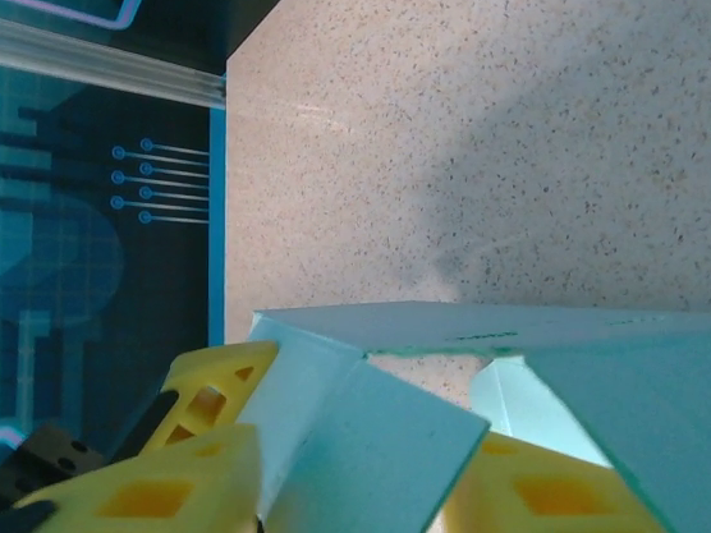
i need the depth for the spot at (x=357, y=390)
9.8 centimetres
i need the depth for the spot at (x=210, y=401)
15.9 centimetres
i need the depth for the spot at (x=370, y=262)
42.7 centimetres
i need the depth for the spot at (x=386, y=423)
8.5 centimetres
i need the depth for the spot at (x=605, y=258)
26.3 centimetres
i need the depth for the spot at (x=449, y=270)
35.2 centimetres
